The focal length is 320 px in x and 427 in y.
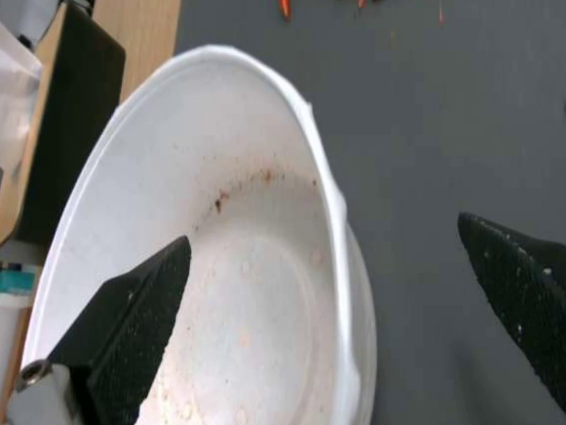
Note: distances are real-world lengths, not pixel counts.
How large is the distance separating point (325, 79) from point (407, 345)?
6.28 inches

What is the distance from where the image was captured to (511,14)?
190 mm

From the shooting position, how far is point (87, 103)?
384mm

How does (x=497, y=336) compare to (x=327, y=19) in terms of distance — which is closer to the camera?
(x=497, y=336)

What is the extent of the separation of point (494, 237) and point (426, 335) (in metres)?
0.109

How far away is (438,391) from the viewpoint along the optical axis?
17.7 cm

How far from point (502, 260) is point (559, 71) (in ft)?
0.475

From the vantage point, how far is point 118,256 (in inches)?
9.19

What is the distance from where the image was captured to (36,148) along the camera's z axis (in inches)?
13.85

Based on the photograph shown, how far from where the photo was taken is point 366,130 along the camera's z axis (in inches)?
9.02

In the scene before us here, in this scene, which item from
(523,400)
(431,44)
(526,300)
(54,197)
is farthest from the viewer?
(54,197)

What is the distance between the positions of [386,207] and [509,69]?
95 mm

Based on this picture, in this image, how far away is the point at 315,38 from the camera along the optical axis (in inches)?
10.66

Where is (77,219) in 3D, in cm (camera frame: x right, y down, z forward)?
(-13.7, 0.4, 22.0)

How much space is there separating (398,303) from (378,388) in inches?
1.58

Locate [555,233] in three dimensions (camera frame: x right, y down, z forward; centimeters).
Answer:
(14.1, 0.8, 16.0)

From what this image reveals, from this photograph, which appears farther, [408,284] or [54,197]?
[54,197]

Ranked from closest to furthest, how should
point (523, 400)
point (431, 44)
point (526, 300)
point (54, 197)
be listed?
1. point (526, 300)
2. point (523, 400)
3. point (431, 44)
4. point (54, 197)

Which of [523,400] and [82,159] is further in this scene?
[82,159]

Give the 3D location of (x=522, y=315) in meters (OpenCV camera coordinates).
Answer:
(0.061, 0.020, 0.079)

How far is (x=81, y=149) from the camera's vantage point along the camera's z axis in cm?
38.1

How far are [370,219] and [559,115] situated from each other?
112 mm

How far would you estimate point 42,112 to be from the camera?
35.3cm
